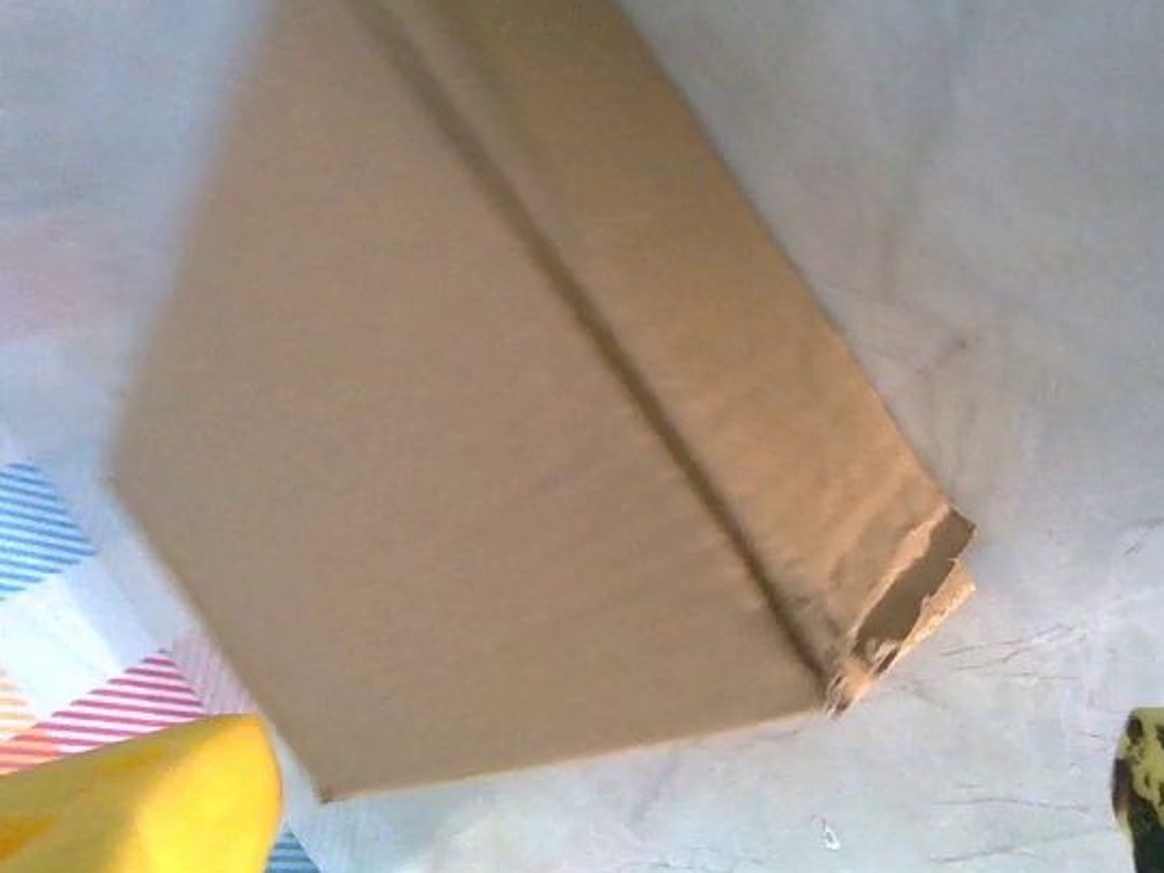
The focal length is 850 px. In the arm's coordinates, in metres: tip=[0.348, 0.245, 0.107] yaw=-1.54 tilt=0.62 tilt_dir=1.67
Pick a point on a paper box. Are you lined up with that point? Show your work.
Paper box: at (496, 458)
Spot straight below the gripper: (984, 419)
Gap right in the image ≈ -0.079 m
Gap up in the image ≈ -0.009 m
Image right, in the arm's axes = (cos(yaw), sin(yaw)) = (cos(-1.54), sin(-1.54)) = (0.031, -1.000)
Image up, in the arm's axes = (-sin(yaw), cos(yaw)) = (1.000, 0.031)
Move = gap right * image right + gap up * image up = -0.079 * (0.031, -1.000) + (-0.009) * (1.000, 0.031) = (-0.011, 0.079) m
Target = tip + move = (0.348, 0.245) + (-0.011, 0.079) = (0.337, 0.324) m
Distance to move = sqrt((-0.011)^2 + 0.079^2) = 0.080 m
Lined up (within 0.02 m)? 0.080 >= 0.02, so no
